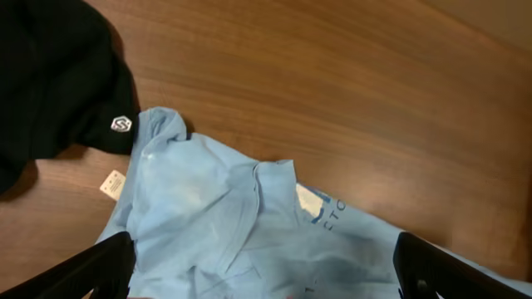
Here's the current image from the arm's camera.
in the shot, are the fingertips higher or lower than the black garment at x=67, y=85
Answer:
The fingertips are lower in the shot.
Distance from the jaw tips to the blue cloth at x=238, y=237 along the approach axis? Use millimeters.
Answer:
Around 174 mm forward.
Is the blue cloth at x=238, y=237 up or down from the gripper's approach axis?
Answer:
In the end effector's frame, pointing straight at the blue cloth at x=238, y=237 requires the gripper to move down.
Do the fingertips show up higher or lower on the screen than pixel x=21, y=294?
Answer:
In the photo, the fingertips appear higher than pixel x=21, y=294.
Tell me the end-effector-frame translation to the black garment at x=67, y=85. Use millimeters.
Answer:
Move 191 mm left, 15 mm up and 186 mm forward.
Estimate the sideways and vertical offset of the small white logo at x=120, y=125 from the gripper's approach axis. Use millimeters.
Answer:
The in-plane displacement from the gripper axis to the small white logo at x=120, y=125 amounts to 153 mm left and 29 mm down.
